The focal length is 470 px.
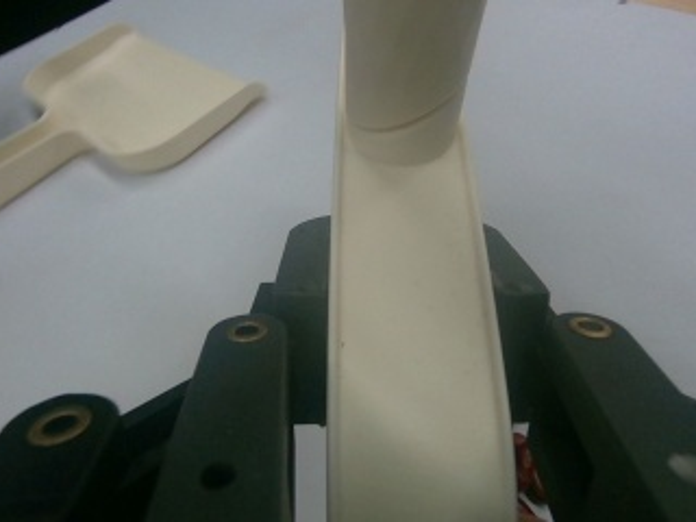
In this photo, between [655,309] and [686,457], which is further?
[655,309]

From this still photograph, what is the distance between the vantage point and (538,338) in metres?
0.078

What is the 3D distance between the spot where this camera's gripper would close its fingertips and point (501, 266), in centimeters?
3.1

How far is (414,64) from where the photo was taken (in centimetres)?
7.9

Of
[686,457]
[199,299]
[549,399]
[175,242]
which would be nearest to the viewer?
[686,457]

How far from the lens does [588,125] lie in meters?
0.256

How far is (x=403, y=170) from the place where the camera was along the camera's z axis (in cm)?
9.2

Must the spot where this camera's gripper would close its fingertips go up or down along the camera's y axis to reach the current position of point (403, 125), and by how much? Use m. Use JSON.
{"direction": "up", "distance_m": 0.032}

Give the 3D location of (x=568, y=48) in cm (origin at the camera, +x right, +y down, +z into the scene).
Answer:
(14.2, -13.6, 29.9)

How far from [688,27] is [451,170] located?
0.311m

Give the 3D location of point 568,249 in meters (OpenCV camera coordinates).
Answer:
(0.100, -0.005, 0.211)

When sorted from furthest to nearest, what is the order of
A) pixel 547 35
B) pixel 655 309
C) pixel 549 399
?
1. pixel 547 35
2. pixel 655 309
3. pixel 549 399

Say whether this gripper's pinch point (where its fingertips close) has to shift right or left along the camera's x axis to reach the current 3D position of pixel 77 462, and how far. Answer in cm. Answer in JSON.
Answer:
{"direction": "left", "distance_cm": 4.1}

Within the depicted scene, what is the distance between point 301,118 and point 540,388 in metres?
0.255

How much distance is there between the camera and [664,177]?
22.7cm

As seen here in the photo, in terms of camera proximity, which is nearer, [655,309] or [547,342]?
[547,342]

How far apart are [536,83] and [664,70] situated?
0.240ft

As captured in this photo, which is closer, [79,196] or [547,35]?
[79,196]

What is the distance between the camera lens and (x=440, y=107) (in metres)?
0.087

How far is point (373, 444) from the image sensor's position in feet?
0.217

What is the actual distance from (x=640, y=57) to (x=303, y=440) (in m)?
0.293

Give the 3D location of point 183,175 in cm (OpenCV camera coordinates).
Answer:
(-9.8, -5.1, 28.4)

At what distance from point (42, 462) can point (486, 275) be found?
67mm

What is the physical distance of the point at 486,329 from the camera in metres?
0.074

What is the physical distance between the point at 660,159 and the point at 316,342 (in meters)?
0.233

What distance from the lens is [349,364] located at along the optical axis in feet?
0.237

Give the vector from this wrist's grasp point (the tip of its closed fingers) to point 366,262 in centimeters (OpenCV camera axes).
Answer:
(-0.8, -0.6, -3.1)
